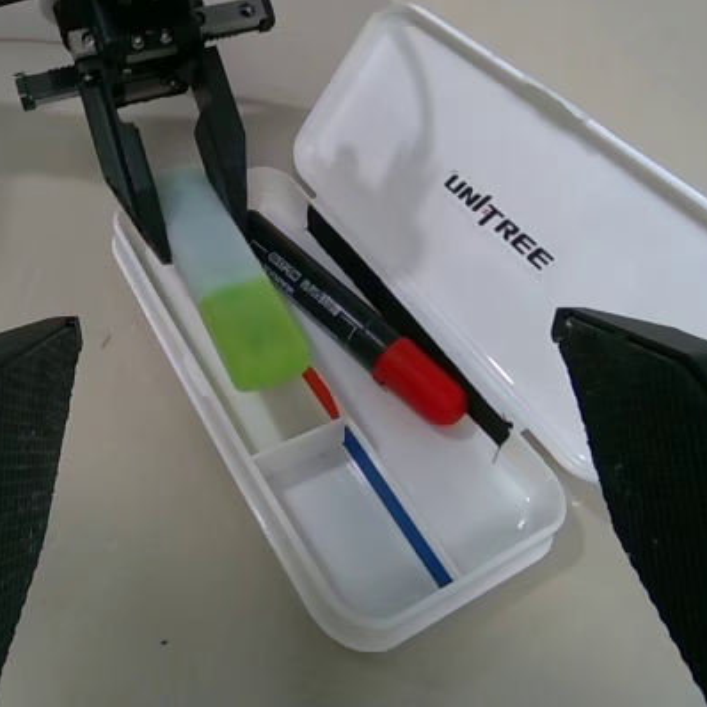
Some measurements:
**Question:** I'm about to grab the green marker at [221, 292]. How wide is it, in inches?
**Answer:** 1.0 in

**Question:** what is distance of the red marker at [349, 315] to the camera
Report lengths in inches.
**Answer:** 10.5 in

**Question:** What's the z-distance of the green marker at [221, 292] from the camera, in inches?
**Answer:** 9.3 in

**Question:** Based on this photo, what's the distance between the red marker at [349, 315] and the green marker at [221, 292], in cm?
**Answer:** 5.7 cm

